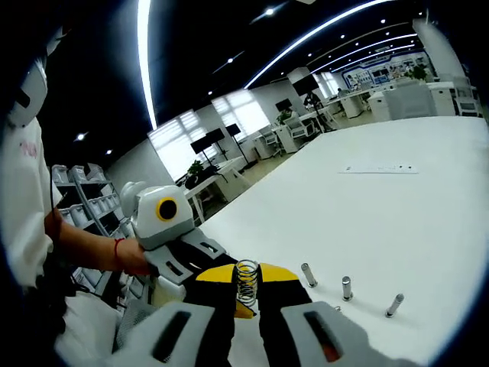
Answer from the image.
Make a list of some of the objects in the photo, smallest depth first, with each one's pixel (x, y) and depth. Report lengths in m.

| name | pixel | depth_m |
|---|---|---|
| silver metal pin | [348, 294] | 0.162 |
| silver metal pin | [312, 282] | 0.223 |
| white desk | [226, 167] | 2.282 |
| black computer monitor | [307, 84] | 2.821 |
| gray office chair | [298, 128] | 3.425 |
| black computer monitor | [201, 144] | 4.203 |
| black computer monitor | [215, 135] | 4.386 |
| gray office chair | [270, 138] | 4.441 |
| black computer monitor | [232, 129] | 4.665 |
| black computer monitor | [282, 105] | 5.333 |

